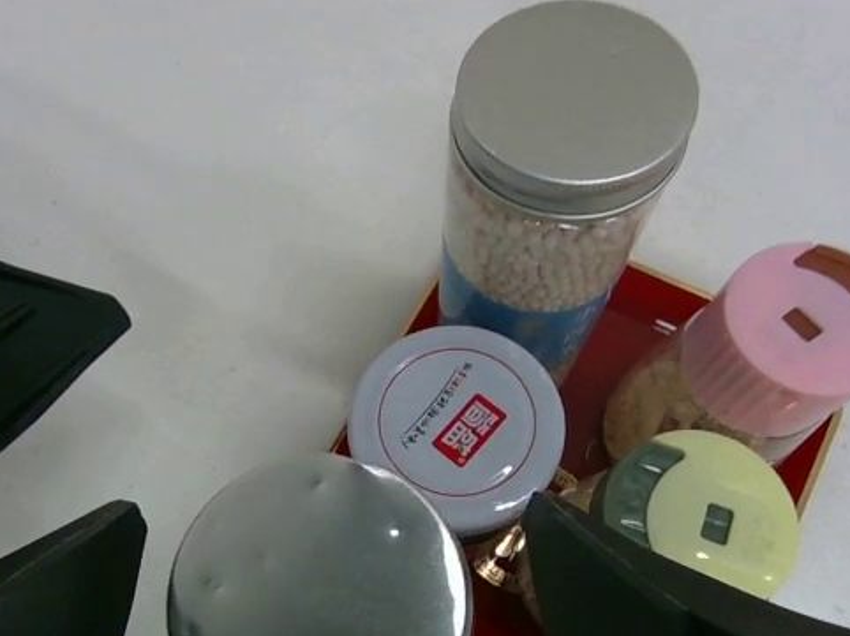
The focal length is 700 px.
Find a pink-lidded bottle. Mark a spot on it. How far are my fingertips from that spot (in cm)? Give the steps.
Where the fingertips would meet: at (332, 513), depth ≈ 14.9 cm
Pink-lidded bottle: at (801, 330), depth ≈ 18.4 cm
Ahead = object depth - fingertip depth = 18.4 - 14.9 = 3.5 cm
Right of the fingertips ≈ 12.4 cm
Down from the fingertips ≈ -4.4 cm
Distance = √(ahead² + right² + down²) = √(3.5² + 12.4² + (-4.4)²) = 13.6 cm
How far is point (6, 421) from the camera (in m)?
0.183
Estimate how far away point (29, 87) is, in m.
0.390
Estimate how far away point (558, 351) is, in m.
0.241
